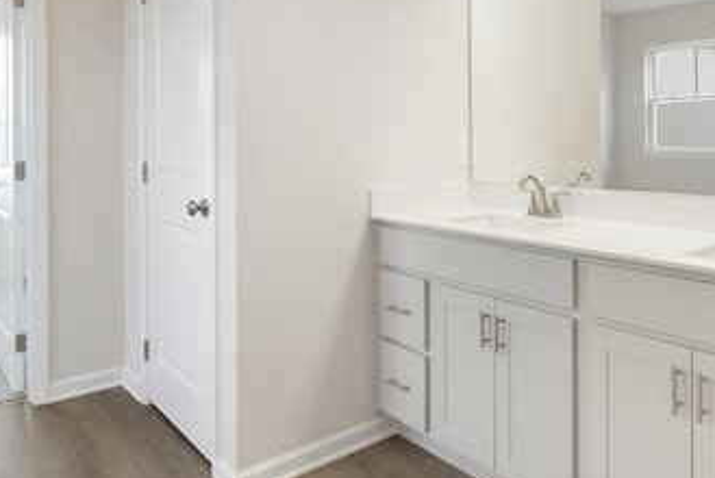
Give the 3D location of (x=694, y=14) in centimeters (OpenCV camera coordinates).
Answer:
(114, -75, 180)

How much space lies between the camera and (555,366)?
1.76m

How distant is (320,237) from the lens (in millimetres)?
2198

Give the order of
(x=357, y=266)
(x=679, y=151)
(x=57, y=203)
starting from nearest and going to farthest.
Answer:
(x=679, y=151) → (x=357, y=266) → (x=57, y=203)

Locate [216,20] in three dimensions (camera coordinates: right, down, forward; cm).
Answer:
(-49, -77, 201)

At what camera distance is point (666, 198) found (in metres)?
1.96

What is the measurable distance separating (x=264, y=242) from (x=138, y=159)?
3.53 feet

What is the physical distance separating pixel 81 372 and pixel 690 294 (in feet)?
8.70

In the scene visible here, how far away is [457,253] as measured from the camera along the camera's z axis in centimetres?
202

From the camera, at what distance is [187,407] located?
8.11ft

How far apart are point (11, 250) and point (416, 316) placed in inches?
77.6

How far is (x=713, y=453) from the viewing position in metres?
1.42

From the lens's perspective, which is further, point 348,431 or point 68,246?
point 68,246

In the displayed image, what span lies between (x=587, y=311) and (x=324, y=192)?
1004 mm

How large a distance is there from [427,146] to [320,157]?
54 cm

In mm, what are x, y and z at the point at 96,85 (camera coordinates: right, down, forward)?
(-1231, -746, 2840)

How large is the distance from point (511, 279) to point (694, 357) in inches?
22.3

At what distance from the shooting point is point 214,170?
82.8 inches

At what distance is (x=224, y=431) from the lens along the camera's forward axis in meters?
2.18

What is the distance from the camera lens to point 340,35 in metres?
2.13

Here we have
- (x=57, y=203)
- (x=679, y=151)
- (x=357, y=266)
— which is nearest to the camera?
(x=679, y=151)

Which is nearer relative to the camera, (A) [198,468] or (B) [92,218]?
(A) [198,468]

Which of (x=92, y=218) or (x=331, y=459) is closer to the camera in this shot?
(x=331, y=459)
